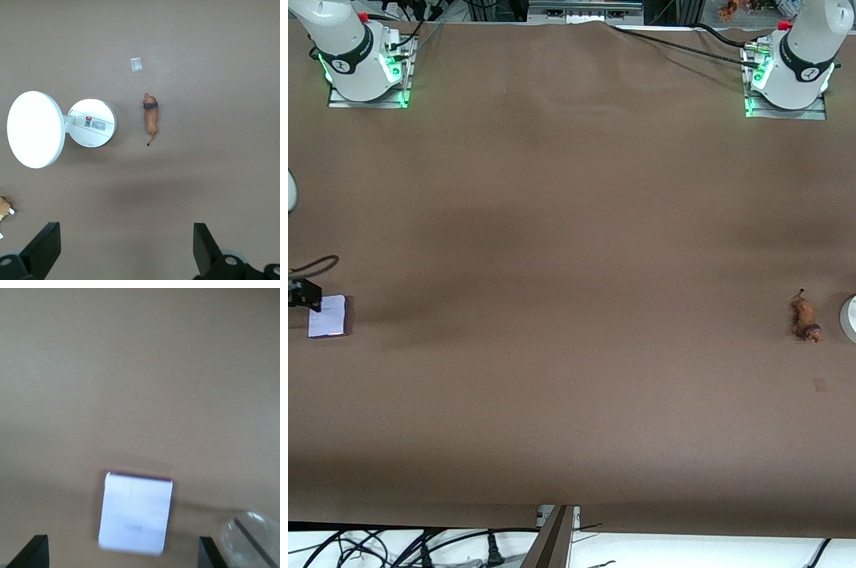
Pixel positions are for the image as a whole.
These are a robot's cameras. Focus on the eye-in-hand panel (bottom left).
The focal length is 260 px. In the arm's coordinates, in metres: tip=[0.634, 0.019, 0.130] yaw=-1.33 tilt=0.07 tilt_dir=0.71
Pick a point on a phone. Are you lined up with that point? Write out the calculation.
Phone: pixel (135, 512)
Spot straight below the gripper: (135, 497)
Gap right in the picture ≈ 0.000 m
Gap up in the picture ≈ -0.017 m
Picture right, in the arm's axes = (cos(yaw), sin(yaw)) = (cos(-1.33), sin(-1.33)) = (0.238, -0.971)
Picture up, in the arm's axes = (-sin(yaw), cos(yaw)) = (0.971, 0.238)
Move = gap right × picture right + gap up × picture up = 0.000 × (0.238, -0.971) + (-0.017) × (0.971, 0.238) = (-0.017, -0.004) m
New position = tip + move = (0.634, 0.019) + (-0.017, -0.004) = (0.617, 0.015) m
Length of the move = √((-0.017)² + (-0.004)²) = 0.017 m
Lined up (within 0.02 m)? 0.017 < 0.02, so yes
